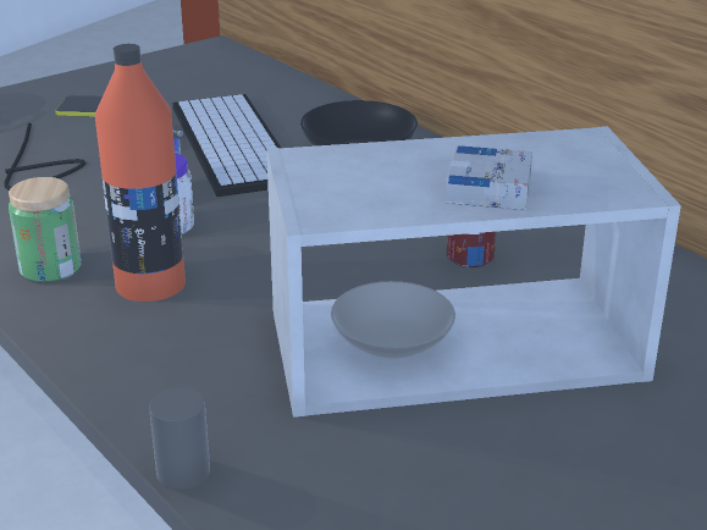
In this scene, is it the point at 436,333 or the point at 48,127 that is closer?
the point at 436,333

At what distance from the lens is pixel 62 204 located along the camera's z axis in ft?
4.591

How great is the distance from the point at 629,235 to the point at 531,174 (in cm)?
13.8

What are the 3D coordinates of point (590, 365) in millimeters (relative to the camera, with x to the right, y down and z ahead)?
(264, 112, 1251)

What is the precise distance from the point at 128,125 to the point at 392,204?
338 mm

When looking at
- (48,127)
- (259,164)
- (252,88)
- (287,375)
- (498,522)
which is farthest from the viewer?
(252,88)

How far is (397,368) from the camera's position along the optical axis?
4.092 ft

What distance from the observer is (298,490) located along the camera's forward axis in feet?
3.582

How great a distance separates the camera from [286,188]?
1.173 meters

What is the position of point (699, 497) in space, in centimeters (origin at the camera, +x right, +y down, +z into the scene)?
(33.3, 22.4, 108.3)

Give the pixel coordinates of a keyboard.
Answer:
(228, 142)

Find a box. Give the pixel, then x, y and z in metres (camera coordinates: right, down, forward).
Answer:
(489, 177), at (0.137, -0.088, 1.132)

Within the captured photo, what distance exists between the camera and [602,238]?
132.9 cm

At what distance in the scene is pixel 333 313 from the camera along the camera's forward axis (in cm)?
127.6

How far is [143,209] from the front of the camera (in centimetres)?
133.0

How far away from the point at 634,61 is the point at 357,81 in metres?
0.618

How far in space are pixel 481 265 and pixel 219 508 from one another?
0.543 metres

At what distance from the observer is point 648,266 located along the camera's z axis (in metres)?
1.200

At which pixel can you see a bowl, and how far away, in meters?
(358, 123), 1.839 meters

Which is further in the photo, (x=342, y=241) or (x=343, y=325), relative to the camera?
(x=343, y=325)
